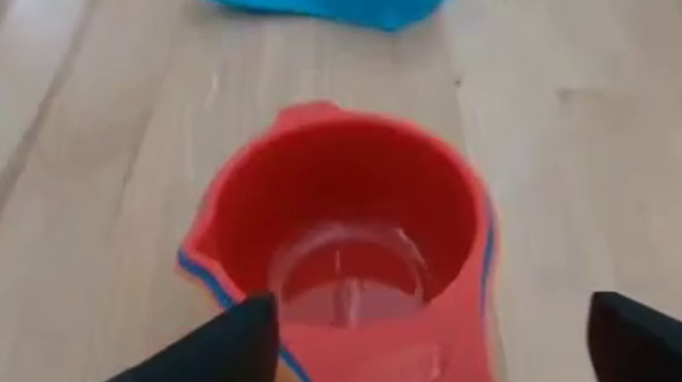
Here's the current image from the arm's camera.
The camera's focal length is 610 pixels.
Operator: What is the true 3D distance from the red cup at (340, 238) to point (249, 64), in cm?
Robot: Around 13.0 centimeters.
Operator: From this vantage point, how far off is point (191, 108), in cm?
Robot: Around 28.0 centimeters.
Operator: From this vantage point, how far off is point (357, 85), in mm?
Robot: It's 289 millimeters away.
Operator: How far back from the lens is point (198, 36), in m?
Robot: 0.316 meters.
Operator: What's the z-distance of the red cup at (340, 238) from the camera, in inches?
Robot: I'd estimate 8.0 inches.
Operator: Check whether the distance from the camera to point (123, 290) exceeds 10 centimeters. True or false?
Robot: true
